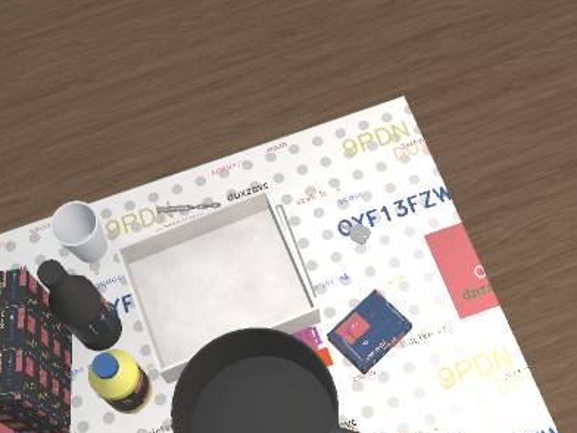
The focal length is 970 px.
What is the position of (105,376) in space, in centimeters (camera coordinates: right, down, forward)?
(-21.9, 19.1, 115.6)

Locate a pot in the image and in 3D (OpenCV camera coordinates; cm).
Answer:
(273, 420), at (-2.0, 26.3, 125.2)

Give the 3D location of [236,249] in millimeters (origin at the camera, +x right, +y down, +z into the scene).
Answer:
(-73, 46, 1351)

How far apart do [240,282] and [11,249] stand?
33.6 cm

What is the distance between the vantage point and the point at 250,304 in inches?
51.87

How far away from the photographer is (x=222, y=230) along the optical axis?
4.474 ft

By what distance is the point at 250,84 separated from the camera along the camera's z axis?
2314mm

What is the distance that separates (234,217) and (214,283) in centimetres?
9.7

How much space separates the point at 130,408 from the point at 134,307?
0.148 m

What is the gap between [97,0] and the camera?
8.019 feet

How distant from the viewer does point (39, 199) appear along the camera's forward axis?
87.98 inches

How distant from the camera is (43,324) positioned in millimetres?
1195

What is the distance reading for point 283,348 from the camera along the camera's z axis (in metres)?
1.239

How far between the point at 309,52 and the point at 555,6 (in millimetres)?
597

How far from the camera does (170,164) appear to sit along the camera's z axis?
2.246 meters

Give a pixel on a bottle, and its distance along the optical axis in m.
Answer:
(119, 380), 1.178 m

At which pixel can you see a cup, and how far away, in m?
[78, 229], 1.355 m
